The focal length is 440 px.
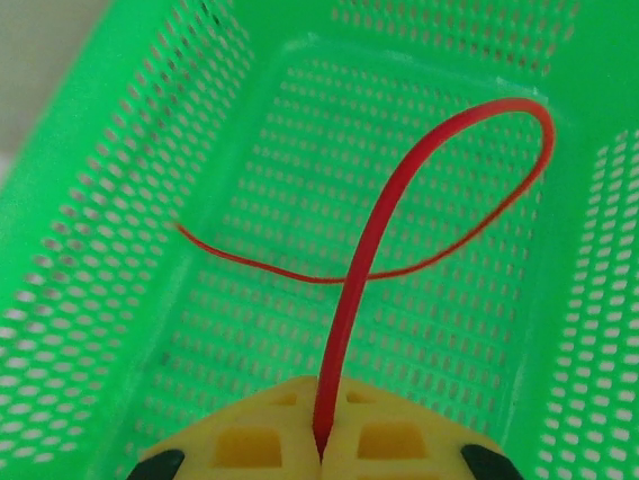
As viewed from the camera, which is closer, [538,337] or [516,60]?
[538,337]

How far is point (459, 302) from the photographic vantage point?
231mm

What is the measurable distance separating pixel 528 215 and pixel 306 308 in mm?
131

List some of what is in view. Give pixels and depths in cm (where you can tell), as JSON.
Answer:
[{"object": "green basket", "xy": [90, 248], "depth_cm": 18.9}, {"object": "red cable", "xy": [450, 135]}]

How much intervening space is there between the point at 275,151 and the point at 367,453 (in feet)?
0.698

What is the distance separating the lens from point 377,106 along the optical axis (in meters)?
0.266

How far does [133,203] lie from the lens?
0.206 m

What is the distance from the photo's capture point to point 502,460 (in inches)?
2.40

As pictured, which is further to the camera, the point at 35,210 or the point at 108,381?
the point at 108,381

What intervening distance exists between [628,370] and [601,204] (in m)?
0.085

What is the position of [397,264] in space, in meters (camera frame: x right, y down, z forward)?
(0.042, 0.013, 0.239)

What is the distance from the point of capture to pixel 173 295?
0.241 metres

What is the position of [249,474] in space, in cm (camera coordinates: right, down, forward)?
(-0.9, 3.2, 5.9)

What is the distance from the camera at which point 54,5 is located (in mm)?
253

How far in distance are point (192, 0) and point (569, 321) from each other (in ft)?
0.750

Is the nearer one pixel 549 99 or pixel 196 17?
pixel 196 17

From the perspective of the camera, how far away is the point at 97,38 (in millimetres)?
173

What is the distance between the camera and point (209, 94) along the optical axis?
238mm
